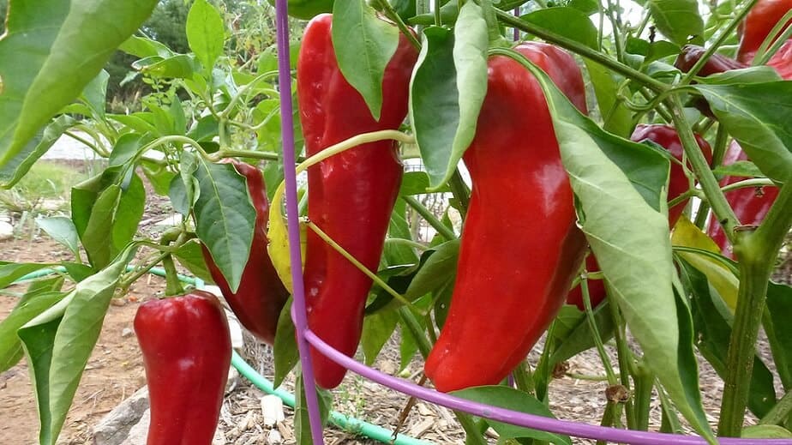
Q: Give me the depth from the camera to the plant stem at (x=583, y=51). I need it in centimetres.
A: 36.8cm
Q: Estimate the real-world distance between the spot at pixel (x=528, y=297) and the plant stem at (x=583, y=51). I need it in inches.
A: 4.2in
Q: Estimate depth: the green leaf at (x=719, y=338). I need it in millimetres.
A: 442mm
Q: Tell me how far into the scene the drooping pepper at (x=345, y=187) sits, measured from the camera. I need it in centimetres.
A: 41.6cm
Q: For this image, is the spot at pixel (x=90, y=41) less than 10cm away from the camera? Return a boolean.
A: False
